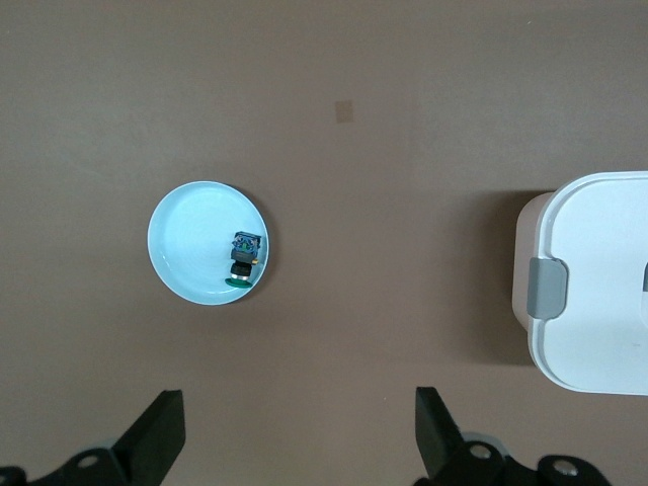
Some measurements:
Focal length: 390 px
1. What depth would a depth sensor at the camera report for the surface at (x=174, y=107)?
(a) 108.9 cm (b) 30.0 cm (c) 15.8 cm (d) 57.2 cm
(d)
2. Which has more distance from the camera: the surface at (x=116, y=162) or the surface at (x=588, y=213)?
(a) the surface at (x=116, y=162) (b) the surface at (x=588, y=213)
(a)
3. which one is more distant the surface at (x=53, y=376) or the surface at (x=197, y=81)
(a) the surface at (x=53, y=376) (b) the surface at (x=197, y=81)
(a)
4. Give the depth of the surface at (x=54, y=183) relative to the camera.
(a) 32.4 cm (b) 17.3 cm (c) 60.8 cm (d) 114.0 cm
(c)
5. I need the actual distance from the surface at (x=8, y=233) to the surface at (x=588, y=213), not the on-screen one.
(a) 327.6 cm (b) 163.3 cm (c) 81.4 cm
(c)
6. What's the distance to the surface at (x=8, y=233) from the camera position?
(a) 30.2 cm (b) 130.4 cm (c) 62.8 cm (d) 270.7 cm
(c)
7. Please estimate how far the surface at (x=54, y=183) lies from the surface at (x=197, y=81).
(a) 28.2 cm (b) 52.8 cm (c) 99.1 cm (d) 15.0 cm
(a)
